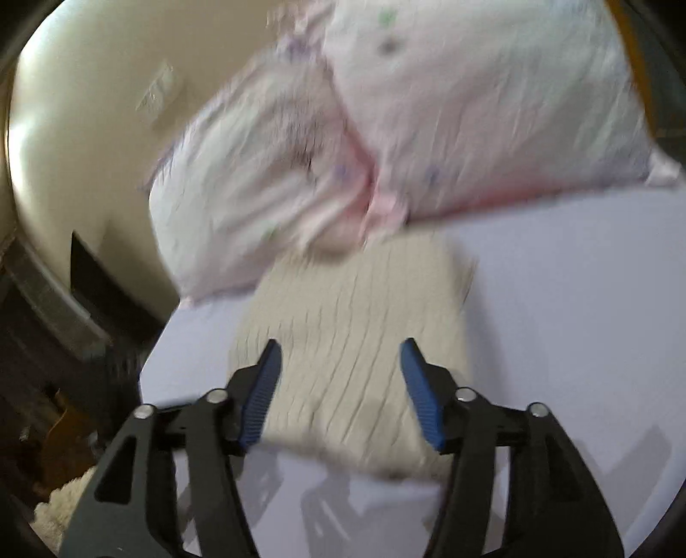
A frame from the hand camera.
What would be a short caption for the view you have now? Gripper over cream ribbed fabric on a bed
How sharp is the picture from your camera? Rather blurry, especially the background
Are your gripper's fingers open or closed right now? Open
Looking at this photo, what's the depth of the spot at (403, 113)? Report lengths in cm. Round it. 24 cm
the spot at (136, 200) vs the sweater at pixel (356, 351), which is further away the spot at (136, 200)
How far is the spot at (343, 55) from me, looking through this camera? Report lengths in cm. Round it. 24 cm
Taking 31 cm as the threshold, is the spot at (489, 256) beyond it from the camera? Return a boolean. false
